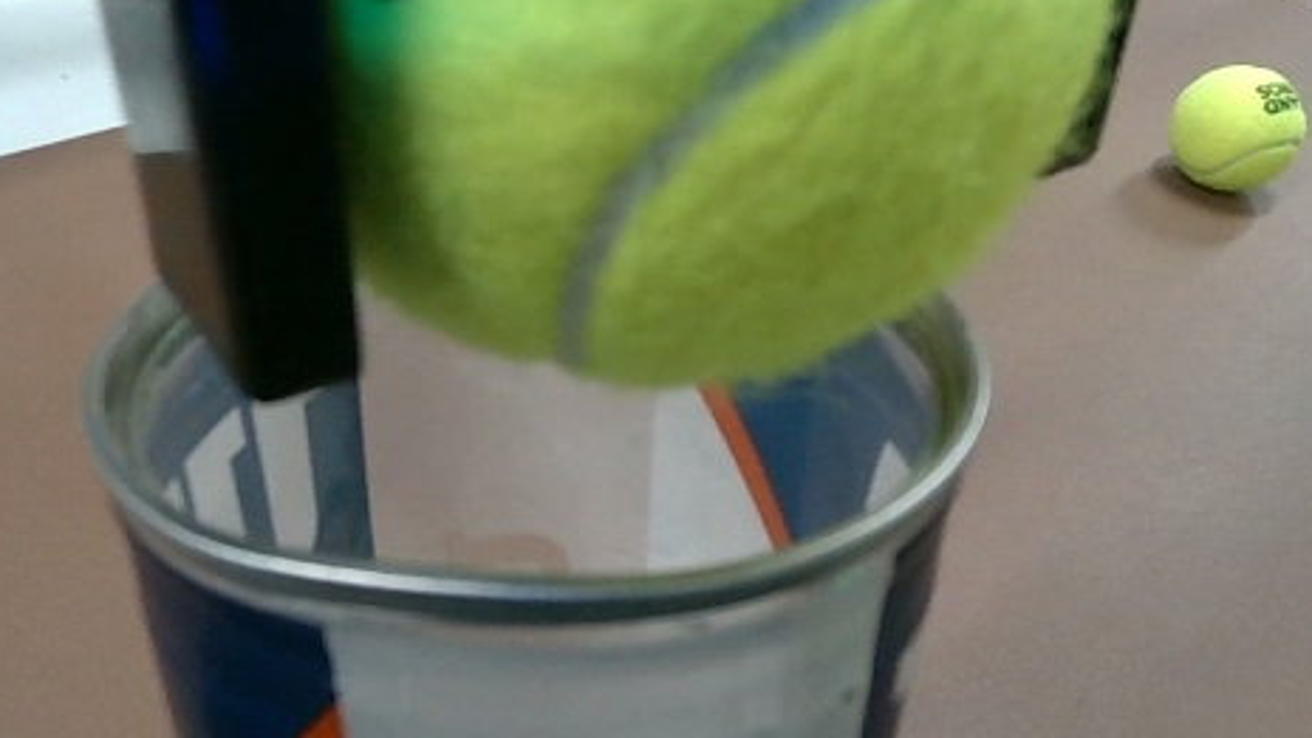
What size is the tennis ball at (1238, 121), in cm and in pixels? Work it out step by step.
Actual size ≈ 6.7 cm
Opposite edges: (1238, 66), (1238, 190)
Size in the image = 190 - 66 = 124 px
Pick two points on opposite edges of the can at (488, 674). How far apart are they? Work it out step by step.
Actual size ≈ 6.4 cm
Opposite edges: (161, 670), (905, 681)
Size in the image = √((905 - 161)² + (681 - 670)²) = 744 px
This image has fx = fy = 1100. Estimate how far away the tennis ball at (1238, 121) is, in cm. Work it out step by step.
Distance = focal length · actual size / size in the image = 1100 · 6.7 / 124 = 59.4 cm
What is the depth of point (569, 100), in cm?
6.4
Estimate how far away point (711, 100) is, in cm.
6.5
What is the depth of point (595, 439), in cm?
15.5
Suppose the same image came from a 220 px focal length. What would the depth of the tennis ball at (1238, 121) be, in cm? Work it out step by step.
Distance = focal length · actual size / size in the image = 220 · 6.7 / 124 = 11.9 cm
